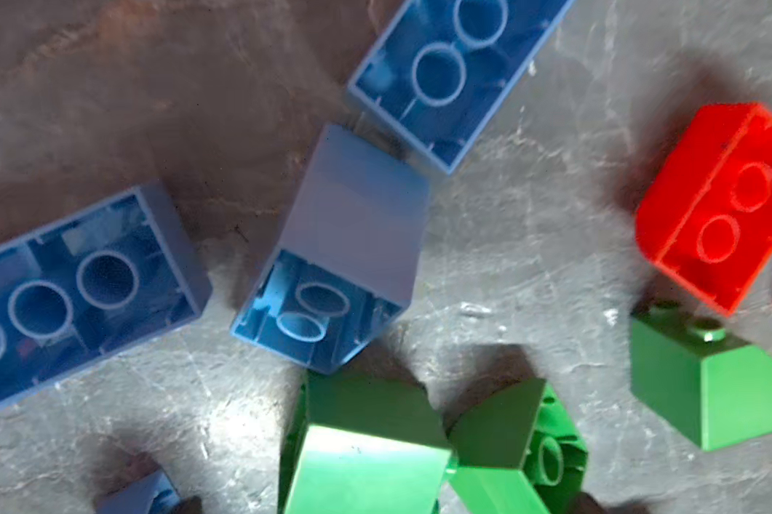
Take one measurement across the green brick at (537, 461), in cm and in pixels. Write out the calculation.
True size ≈ 4.3 cm
Edges: (467, 507), (579, 435)
Size in the image = √((579 - 467)² + (507 - 435)²) = 133 px
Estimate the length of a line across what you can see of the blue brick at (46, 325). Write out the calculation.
True size ≈ 3.1 cm
Edges: (8, 242), (68, 374)
Size in the image = √((68 - 8)² + (374 - 242)²) = 145 px
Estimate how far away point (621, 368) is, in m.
0.171
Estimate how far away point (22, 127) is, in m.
0.123
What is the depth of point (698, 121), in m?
0.147
